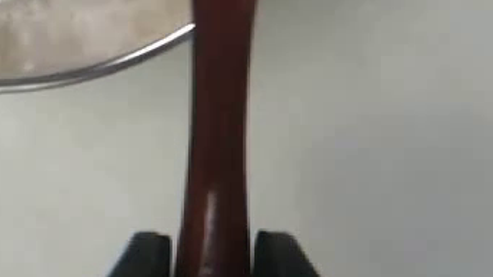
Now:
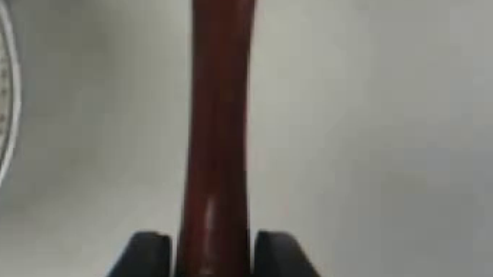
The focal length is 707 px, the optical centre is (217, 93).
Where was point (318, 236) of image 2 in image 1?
[461, 102]
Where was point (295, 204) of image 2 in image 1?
[451, 64]
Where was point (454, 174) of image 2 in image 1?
out of view
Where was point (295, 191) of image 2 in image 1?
[455, 49]
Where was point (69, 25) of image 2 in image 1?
out of view
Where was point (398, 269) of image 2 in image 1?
out of view
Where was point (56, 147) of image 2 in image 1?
out of view
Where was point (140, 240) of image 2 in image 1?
on the gripper
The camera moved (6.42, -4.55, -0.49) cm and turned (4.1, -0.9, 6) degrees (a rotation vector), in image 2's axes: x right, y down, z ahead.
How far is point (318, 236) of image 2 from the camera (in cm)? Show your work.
In image 1: (461, 102)
Lens distortion: small
With the camera's turn undone = (461, 102) rotated by (-4.1, 0.9, -6) degrees = (476, 126)
Parallax in x = 476 - 318 = 158 px
Pixels from centre = 476 - 217 = 259 px
Depth = (focal length * move right - pixels from centre * move ahead) / parallax = (707 * 6.42 - 259 * (-0.49)) / 158 = (4538.94 - (-126.91)) / 158 = 4665.85 / 158 = 29.5 cm
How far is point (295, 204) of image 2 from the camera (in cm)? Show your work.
In image 1: (451, 64)
Lens distortion: small
With the camera's turn undone = (451, 64) rotated by (-4.1, 0.9, -6) degrees = (461, 90)
Parallax in x = 461 - 295 = 166 px
Pixels from centre = 461 - 217 = 244 px
Depth = (focal length * move right - pixels from centre * move ahead) / parallax = (707 * 6.42 - 244 * (-0.49)) / 166 = (4538.94 - (-119.56)) / 166 = 4658.5 / 166 = 28.1 cm
